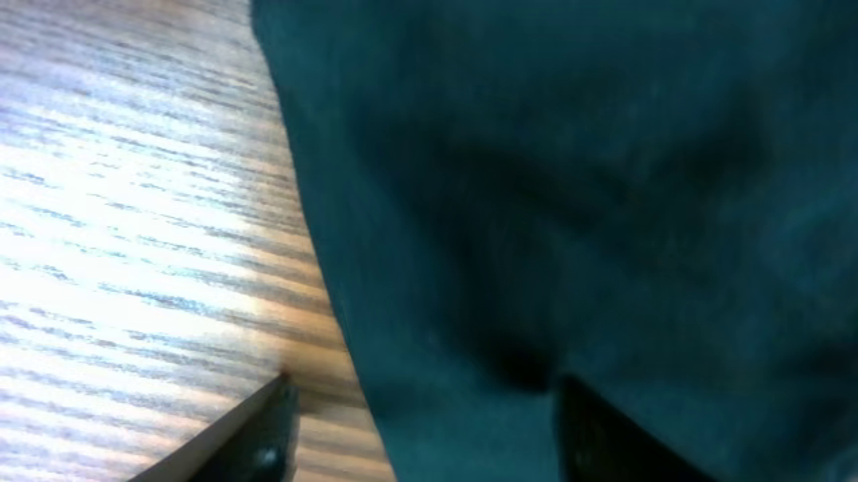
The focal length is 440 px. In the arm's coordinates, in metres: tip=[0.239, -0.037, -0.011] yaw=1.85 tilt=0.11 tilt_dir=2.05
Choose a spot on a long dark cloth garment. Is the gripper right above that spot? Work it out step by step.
Long dark cloth garment: pixel (577, 158)
Where the gripper would land: (425, 396)
Error right in the image ~ 0.026 m
Error up in the image ~ 0.052 m
Image right, in the arm's axes = (cos(yaw), sin(yaw)) = (cos(1.85), sin(1.85)) = (-0.276, 0.961)
Image up, in the arm's axes = (-sin(yaw), cos(yaw)) = (-0.961, -0.276)
Move = error right * image right + error up * image up = 0.026 * (-0.276, 0.961) + 0.052 * (-0.961, -0.276) = (-0.057, 0.011) m
Goal = tip + move = (0.239, -0.037) + (-0.057, 0.011) = (0.182, -0.026) m
Length of the move = sqrt((-0.057)**2 + 0.011**2) = 0.058 m
Lined up (within 0.02 m)? 0.058 >= 0.02, so no
